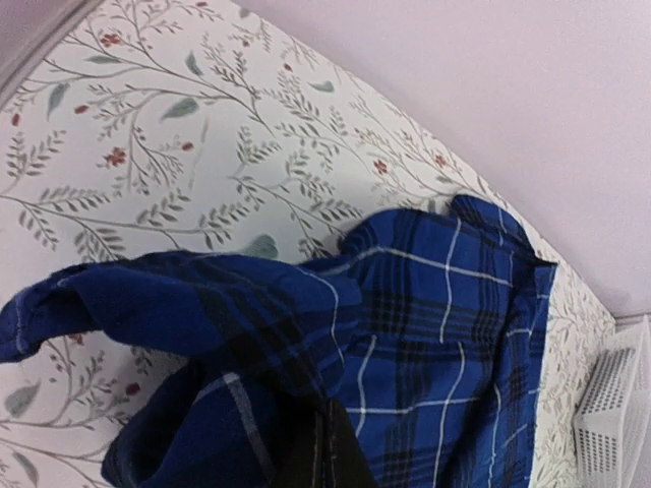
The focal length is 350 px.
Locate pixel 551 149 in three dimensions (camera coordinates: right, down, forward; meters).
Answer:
(0.268, -0.105, 0.335)

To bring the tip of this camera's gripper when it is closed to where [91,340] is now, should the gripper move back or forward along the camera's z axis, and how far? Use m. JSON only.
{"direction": "forward", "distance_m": 0.074}

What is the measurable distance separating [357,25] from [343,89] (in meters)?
0.065

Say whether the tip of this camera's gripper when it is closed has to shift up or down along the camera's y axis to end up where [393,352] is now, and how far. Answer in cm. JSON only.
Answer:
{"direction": "down", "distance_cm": 4.1}

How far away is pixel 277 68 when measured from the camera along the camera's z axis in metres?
0.279

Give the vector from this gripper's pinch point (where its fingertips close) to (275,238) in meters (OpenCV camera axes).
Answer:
(-0.034, -0.053, 0.150)

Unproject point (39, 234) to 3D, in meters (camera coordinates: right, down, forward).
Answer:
(-0.173, -0.003, 0.163)

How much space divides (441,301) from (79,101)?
0.333 metres

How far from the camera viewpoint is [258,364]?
0.300ft

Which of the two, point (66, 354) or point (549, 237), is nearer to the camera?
point (66, 354)

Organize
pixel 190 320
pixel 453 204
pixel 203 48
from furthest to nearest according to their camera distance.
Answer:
pixel 453 204, pixel 203 48, pixel 190 320

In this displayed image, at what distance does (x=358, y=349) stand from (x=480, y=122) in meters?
0.274

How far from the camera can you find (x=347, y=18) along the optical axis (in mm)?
277

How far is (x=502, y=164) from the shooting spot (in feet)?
1.260

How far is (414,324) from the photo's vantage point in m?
0.280

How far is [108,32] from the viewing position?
20.6cm

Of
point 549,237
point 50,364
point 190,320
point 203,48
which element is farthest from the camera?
point 549,237

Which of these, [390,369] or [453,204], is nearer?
[390,369]

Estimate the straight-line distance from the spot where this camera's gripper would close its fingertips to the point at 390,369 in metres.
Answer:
0.187

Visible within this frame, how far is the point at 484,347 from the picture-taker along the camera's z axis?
12.46 inches

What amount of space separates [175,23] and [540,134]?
38.4 centimetres

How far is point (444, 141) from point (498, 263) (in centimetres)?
15.5

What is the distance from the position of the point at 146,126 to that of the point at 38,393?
0.620 feet

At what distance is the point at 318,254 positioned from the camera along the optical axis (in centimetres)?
25.9

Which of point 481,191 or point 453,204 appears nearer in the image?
point 453,204

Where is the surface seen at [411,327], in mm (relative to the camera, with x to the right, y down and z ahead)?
(75, 74, 279)

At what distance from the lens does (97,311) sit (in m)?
0.089
